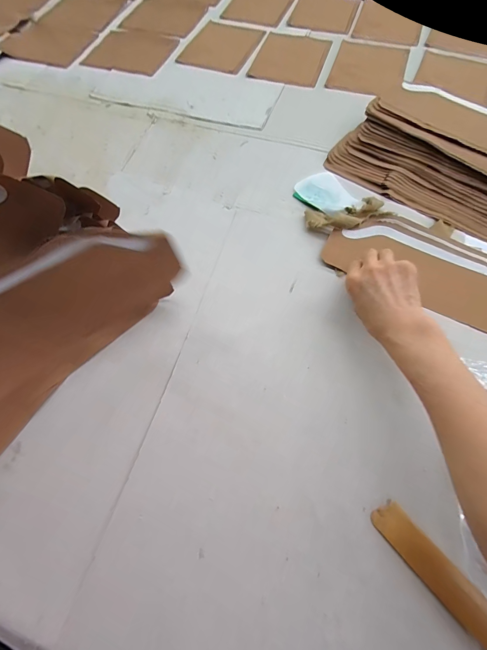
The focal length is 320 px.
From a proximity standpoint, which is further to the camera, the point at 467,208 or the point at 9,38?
the point at 9,38

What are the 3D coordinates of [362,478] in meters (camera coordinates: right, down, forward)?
(0.120, 0.155, 0.328)

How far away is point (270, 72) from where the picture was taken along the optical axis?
69.5cm

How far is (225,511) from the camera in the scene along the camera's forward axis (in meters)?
0.319

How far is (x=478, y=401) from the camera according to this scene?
263 mm

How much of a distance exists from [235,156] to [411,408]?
479 mm

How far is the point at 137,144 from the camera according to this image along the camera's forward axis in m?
0.586

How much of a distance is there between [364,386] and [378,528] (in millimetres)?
139

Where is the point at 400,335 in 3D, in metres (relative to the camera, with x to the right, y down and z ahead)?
(0.157, 0.010, 0.324)

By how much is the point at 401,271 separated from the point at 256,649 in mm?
371

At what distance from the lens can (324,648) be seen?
0.884ft

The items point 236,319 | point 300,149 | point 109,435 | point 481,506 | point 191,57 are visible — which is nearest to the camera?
point 481,506

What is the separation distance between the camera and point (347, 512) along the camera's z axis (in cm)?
31.4

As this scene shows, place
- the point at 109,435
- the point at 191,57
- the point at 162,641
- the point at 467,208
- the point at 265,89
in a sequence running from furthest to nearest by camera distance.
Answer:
the point at 191,57, the point at 265,89, the point at 467,208, the point at 109,435, the point at 162,641

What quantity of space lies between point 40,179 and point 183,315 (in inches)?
8.34

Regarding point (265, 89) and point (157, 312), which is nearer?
point (157, 312)

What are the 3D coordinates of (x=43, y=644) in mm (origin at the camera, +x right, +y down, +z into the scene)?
(-168, 267, 272)

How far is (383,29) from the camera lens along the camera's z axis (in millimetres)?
754

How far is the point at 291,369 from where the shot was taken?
38.3 centimetres

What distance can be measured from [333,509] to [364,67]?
833mm

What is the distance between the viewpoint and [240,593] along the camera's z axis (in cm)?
28.8

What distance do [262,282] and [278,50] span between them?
63.5 centimetres

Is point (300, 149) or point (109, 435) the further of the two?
point (300, 149)
